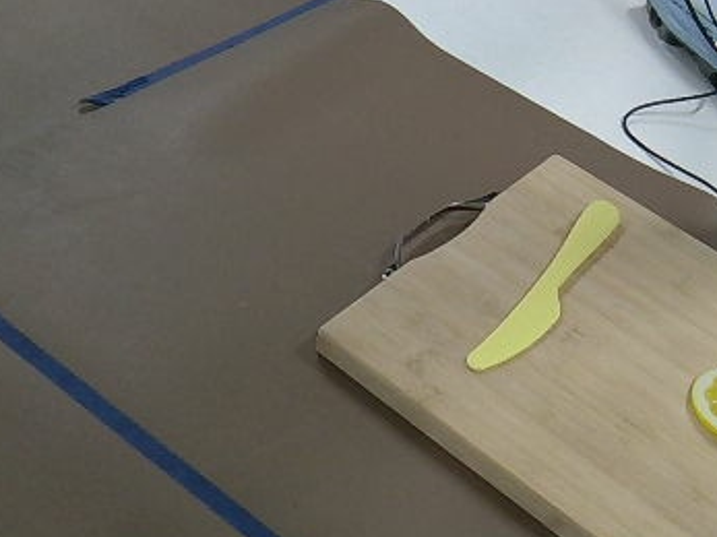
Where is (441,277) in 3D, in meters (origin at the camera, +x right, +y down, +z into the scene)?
(0.046, 0.005, 0.533)

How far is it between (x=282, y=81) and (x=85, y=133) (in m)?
0.140

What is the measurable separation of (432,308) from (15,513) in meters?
0.226

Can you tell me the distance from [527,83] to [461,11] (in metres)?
0.133

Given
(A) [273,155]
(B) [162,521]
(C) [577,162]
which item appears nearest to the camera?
(B) [162,521]

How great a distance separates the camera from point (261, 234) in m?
0.565

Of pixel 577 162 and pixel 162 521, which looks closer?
pixel 162 521

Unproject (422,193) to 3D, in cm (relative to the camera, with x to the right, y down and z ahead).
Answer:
(4.1, -4.8, 61.2)

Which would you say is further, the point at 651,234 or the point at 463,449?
the point at 651,234

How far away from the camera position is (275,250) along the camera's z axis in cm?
55.6

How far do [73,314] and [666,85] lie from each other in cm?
68.1

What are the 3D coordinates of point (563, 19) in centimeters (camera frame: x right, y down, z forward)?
(21.9, -26.6, 102.3)

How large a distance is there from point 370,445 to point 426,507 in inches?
1.68

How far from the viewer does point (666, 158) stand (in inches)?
34.18

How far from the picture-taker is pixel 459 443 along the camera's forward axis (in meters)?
0.460

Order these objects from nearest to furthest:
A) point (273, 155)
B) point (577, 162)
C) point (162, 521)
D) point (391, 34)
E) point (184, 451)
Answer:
point (162, 521) → point (184, 451) → point (273, 155) → point (577, 162) → point (391, 34)

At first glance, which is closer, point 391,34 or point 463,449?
point 463,449

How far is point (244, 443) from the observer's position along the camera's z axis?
1.508 ft

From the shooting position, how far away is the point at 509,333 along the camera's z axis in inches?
19.93

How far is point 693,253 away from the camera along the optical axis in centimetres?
58.0

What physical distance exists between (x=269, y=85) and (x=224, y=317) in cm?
21.7

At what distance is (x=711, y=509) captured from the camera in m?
0.445

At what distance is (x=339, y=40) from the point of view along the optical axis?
725mm
